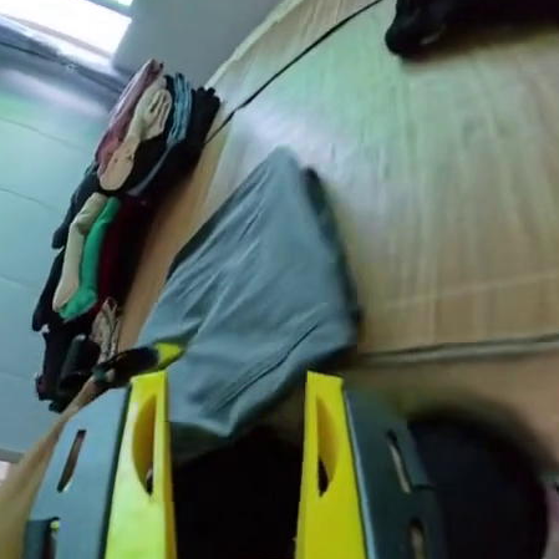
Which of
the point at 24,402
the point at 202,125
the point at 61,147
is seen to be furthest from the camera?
the point at 61,147

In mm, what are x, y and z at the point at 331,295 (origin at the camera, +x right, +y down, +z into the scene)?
(45, 13, 303)

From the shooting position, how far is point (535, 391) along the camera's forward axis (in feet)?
0.58

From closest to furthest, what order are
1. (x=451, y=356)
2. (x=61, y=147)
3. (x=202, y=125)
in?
1. (x=451, y=356)
2. (x=202, y=125)
3. (x=61, y=147)

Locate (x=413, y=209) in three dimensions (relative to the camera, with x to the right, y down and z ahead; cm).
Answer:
(12.0, -6.8, 31.1)

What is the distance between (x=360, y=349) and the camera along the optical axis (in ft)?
0.92

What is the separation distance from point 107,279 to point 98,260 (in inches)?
2.84

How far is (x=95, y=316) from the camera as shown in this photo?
1136 millimetres

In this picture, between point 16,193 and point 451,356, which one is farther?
point 16,193

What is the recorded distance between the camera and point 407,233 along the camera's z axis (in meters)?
0.30

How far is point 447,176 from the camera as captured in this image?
300mm

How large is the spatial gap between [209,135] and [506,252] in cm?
107.1

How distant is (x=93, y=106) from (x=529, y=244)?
326.2cm

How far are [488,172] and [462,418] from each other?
0.20 metres

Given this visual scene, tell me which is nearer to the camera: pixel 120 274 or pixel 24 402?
pixel 120 274

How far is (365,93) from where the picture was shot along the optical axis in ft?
1.60

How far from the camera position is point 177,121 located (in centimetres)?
108.0

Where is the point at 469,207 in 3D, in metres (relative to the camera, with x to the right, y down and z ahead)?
(0.151, -0.066, 0.266)

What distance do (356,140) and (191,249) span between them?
1.105ft

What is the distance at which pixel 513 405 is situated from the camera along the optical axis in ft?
0.62

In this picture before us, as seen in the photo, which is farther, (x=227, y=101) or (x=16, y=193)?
(x=16, y=193)

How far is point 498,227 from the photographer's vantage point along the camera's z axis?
0.24 metres

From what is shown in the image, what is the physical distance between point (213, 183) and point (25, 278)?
189.6 centimetres
